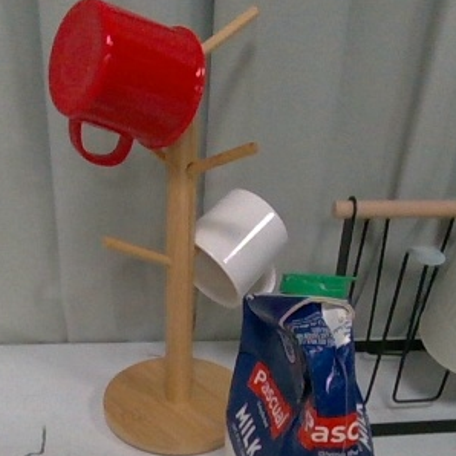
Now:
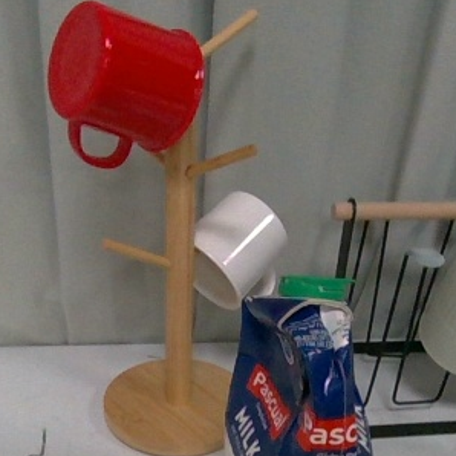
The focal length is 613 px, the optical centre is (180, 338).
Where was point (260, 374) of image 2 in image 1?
[261, 372]
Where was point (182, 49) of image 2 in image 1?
[183, 46]
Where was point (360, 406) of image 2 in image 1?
[361, 404]
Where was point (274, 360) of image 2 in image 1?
[275, 358]
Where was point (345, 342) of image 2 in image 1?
[346, 339]
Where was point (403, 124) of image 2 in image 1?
[403, 122]
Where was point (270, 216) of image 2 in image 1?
[270, 214]
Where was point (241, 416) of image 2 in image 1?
[241, 415]
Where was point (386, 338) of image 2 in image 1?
[386, 337]
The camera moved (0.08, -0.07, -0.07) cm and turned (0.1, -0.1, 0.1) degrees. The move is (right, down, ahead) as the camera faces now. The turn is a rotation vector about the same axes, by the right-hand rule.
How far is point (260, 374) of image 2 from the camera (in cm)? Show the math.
Match in image 1: (261, 372)
Lens distortion: small
Corrected for the turn = (261, 372) rotated by (-0.1, 0.1, -0.1) degrees = (262, 373)
Parallax in x = 262 − 260 = 2 px, too small to triangulate
Depth ≈ 29.8 cm
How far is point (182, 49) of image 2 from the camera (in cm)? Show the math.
Match in image 1: (183, 46)
Lens distortion: small
Corrected for the turn = (183, 46) rotated by (-0.1, 0.1, -0.1) degrees = (184, 47)
Parallax in x = 184 − 182 = 2 px, too small to triangulate
Depth ≈ 34.8 cm
